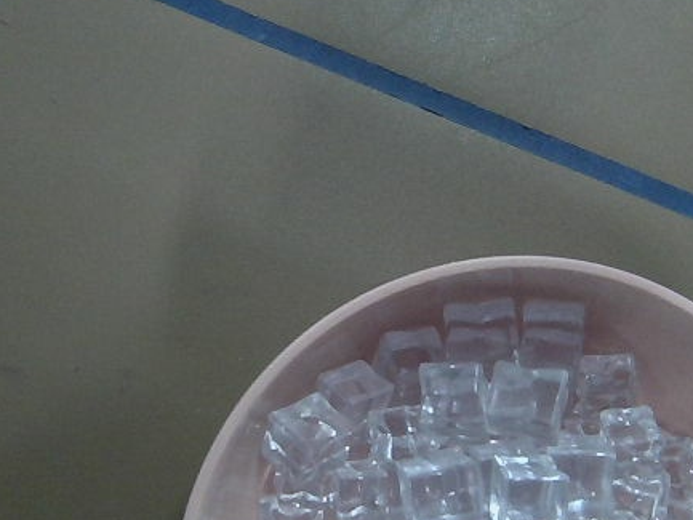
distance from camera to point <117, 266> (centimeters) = 31.0
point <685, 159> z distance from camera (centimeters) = 32.7
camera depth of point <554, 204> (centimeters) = 32.3
